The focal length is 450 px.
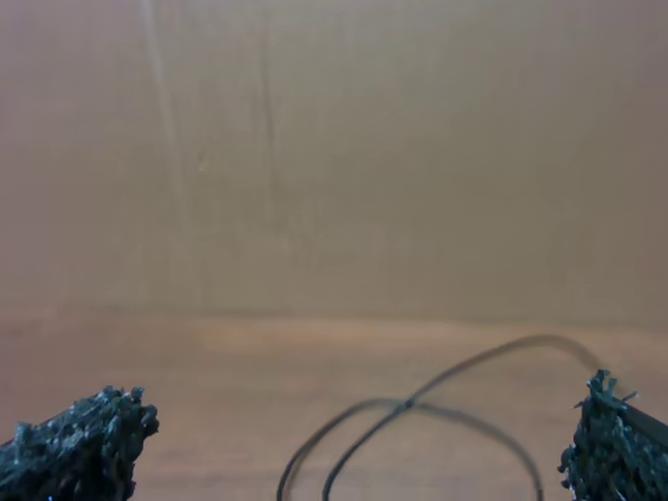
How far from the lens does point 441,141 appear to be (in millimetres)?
532

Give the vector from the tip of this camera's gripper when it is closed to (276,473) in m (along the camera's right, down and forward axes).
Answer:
(-0.058, 0.169, 0.320)

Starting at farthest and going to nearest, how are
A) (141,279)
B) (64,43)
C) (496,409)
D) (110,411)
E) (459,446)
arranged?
1. (141,279)
2. (64,43)
3. (496,409)
4. (459,446)
5. (110,411)

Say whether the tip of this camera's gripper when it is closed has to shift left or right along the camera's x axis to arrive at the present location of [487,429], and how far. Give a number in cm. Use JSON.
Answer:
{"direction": "right", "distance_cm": 14.7}

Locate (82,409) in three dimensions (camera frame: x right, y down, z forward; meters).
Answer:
(-0.043, 0.028, 0.081)

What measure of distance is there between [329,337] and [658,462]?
0.550 m

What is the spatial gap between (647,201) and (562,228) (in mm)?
99

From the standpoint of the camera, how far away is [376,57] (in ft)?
1.677

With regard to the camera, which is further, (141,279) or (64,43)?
(141,279)

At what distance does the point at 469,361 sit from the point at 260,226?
0.325m

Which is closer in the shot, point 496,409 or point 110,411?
point 110,411

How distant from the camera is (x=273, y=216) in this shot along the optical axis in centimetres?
61.7

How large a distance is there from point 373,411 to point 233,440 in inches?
5.71

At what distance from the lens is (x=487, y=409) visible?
46.1 cm

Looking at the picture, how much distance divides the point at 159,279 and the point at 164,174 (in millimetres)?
164

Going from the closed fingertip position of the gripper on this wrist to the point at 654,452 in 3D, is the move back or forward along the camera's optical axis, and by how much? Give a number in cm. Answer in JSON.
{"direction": "back", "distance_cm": 2.7}

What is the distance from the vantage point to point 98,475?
0.084 m

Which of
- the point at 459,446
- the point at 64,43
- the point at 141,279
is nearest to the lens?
the point at 459,446

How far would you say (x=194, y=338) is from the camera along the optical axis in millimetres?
631

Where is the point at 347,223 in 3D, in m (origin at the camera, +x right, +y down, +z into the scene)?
(0.018, -0.036, 0.599)

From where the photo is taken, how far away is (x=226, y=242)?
2.123ft

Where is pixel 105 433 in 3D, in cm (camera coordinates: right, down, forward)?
(-4.1, 3.3, 8.4)

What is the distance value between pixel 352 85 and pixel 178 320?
0.418m

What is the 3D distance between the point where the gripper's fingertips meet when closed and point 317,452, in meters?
0.372

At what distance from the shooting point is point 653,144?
1.584 ft

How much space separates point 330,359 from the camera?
565 millimetres

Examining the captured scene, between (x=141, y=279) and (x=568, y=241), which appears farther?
(x=141, y=279)
